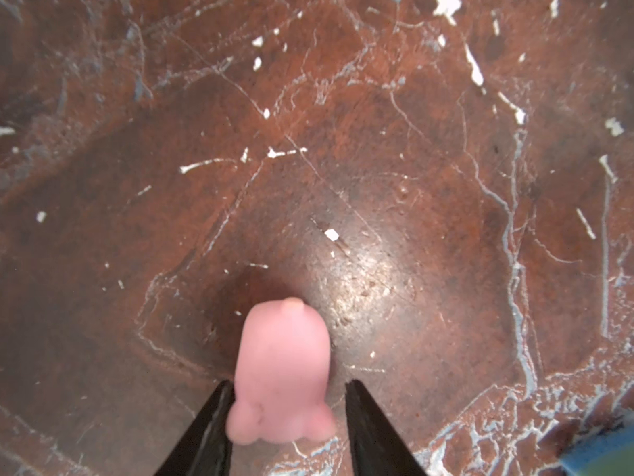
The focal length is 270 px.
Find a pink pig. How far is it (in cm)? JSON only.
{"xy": [274, 394], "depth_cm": 8.5}
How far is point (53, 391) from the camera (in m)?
0.098
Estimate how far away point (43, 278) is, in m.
0.092
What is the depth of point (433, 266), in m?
0.107
